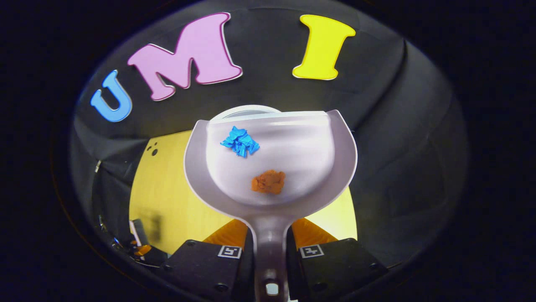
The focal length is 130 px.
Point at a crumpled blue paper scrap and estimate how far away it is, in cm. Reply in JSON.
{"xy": [240, 141], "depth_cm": 16.5}
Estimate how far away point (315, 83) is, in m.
0.403
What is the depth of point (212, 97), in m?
0.439
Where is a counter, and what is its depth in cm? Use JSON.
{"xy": [167, 193], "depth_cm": 44.4}
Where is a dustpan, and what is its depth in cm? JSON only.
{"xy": [272, 155], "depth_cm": 16.3}
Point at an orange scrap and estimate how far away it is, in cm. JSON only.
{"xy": [269, 181], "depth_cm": 15.0}
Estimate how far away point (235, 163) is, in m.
0.163
